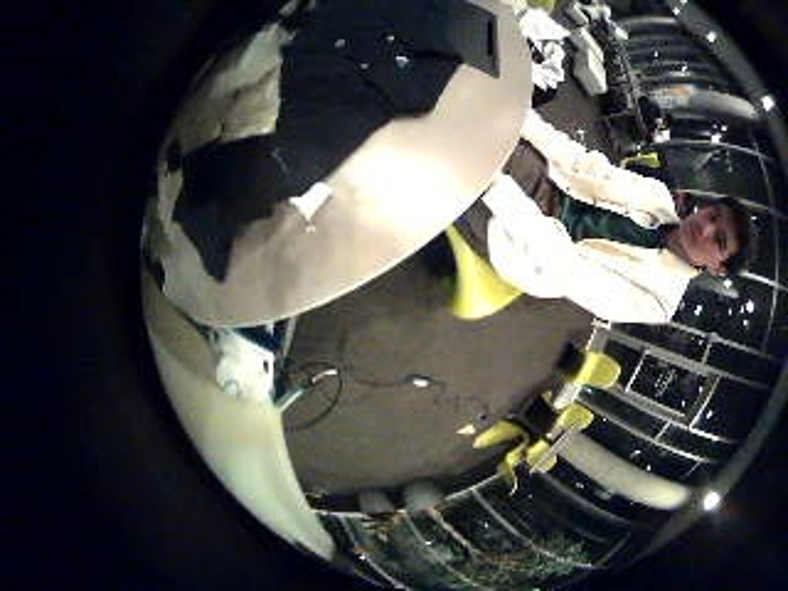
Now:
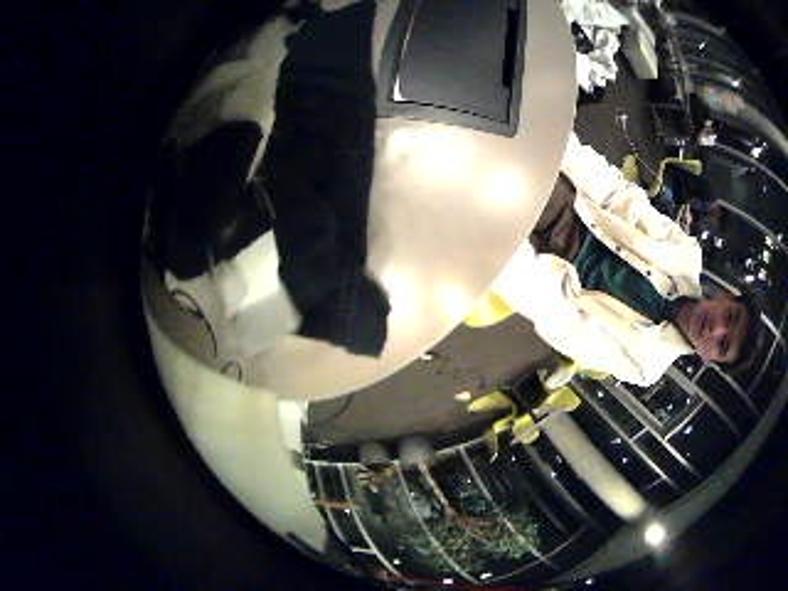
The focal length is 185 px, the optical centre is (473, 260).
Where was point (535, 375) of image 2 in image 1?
[540, 399]
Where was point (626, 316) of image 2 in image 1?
[622, 250]
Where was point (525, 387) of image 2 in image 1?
[532, 413]
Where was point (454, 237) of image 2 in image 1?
[465, 121]
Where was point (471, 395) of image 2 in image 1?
[475, 428]
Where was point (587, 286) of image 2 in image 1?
[577, 238]
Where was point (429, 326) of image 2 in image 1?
[444, 199]
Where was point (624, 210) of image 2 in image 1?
[591, 170]
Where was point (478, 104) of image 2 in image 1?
[475, 58]
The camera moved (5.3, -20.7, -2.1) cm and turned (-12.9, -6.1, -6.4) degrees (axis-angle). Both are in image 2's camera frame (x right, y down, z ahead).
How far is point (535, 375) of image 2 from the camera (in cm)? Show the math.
Match in image 1: (540, 399)
Lens distortion: too large to triangulate
Estimated depth ≈ 254.2 cm
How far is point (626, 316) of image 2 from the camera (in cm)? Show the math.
Match in image 1: (622, 250)
Lens distortion: too large to triangulate
Estimated depth ≈ 37.5 cm
